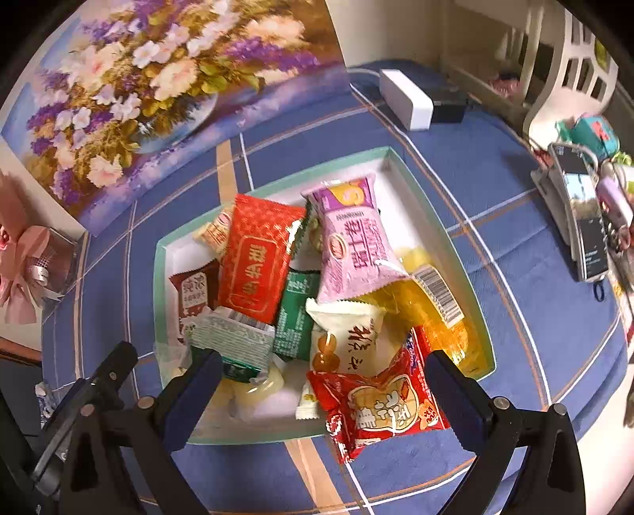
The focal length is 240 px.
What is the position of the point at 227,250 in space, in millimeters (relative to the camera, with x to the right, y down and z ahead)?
(-79, -24, 195)

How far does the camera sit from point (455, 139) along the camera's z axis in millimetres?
246

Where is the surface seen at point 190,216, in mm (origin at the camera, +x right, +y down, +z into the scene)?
(-180, -85, 293)

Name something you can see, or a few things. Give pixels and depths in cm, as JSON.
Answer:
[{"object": "mint-rimmed box", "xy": [159, 277], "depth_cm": 24.1}]

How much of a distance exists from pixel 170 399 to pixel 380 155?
264 millimetres

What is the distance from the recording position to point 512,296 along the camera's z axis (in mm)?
180

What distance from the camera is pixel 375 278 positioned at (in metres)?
0.162

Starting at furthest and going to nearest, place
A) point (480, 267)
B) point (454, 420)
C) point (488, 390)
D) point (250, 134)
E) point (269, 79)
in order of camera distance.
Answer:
1. point (250, 134)
2. point (269, 79)
3. point (480, 267)
4. point (488, 390)
5. point (454, 420)

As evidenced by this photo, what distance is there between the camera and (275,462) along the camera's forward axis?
179 millimetres

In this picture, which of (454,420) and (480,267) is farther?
(480,267)

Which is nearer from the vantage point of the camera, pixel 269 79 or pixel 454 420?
pixel 454 420

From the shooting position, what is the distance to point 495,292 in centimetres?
18.5

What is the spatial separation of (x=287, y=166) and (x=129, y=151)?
11.36 inches

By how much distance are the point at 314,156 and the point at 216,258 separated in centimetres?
17.1

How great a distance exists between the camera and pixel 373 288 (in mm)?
165

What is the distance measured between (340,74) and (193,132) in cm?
25.2

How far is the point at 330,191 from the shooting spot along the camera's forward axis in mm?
181

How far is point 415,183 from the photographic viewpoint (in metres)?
0.205
